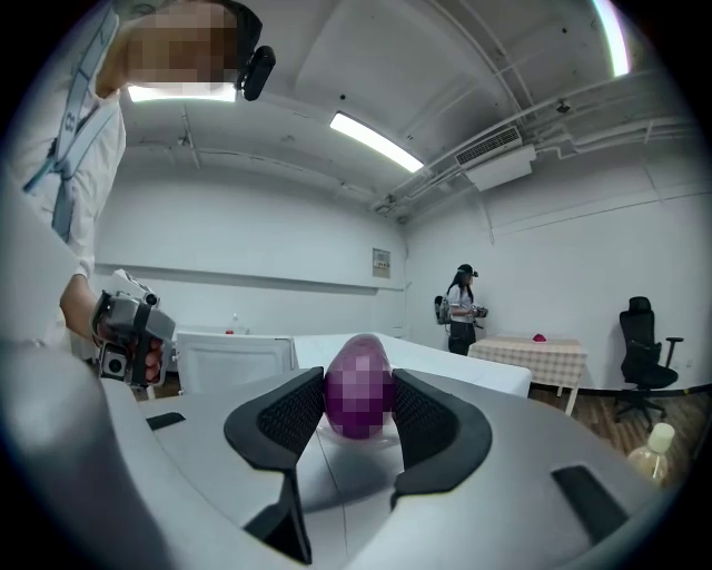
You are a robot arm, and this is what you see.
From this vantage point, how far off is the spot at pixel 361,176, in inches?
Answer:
100.4 in
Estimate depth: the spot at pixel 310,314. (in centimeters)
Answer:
246.4 cm
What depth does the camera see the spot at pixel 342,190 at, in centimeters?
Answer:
255.3 cm
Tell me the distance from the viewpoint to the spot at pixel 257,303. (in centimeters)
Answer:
207.5 cm
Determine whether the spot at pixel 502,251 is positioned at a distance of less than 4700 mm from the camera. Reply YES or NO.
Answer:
YES
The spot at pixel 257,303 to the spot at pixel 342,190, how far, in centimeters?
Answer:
216.1 cm
